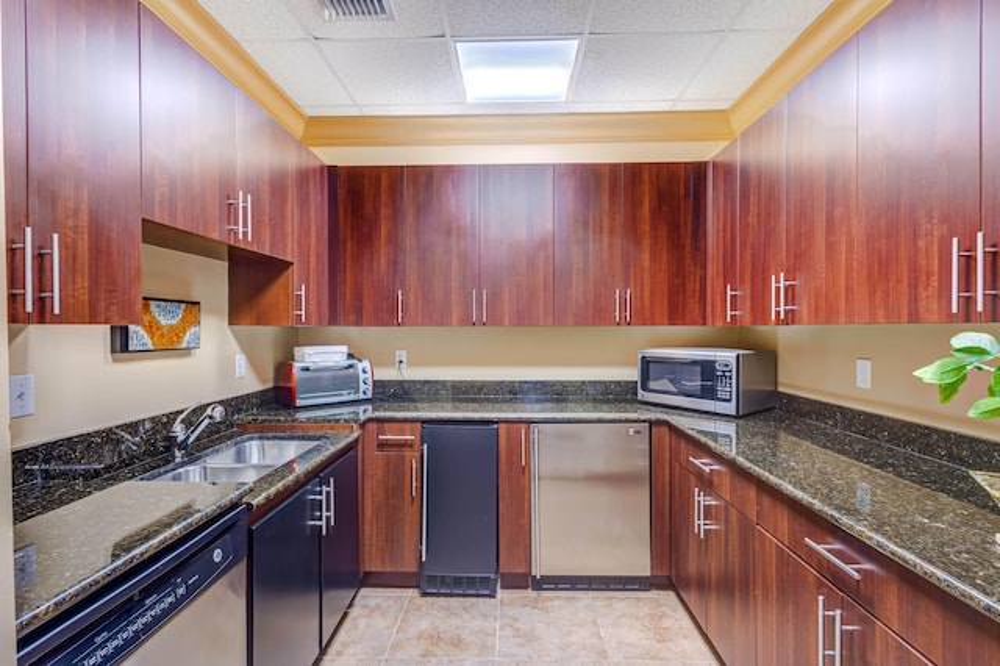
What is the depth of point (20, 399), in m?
1.356
